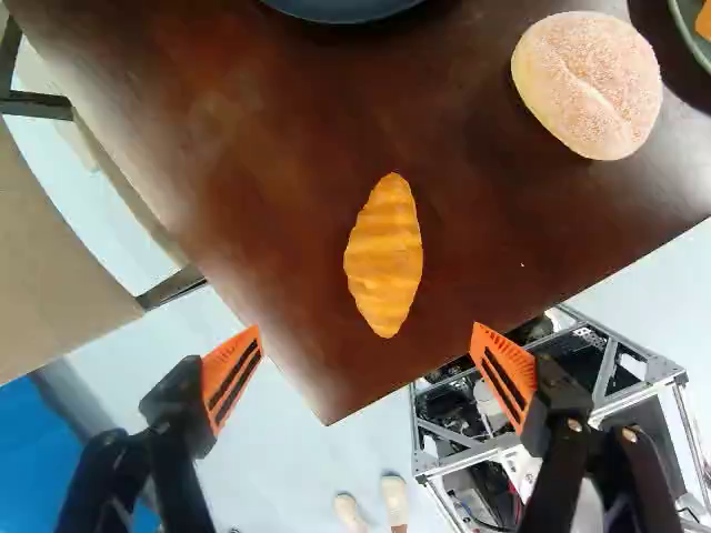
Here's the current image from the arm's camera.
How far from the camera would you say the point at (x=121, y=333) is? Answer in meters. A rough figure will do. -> 1.20 m
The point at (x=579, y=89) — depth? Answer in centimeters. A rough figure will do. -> 16 cm
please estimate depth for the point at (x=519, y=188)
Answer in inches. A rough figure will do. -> 9 in
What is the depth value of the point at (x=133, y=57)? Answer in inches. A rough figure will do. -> 9 in
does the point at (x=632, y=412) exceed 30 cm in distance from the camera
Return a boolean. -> true
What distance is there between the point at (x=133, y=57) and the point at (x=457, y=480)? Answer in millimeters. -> 931 mm
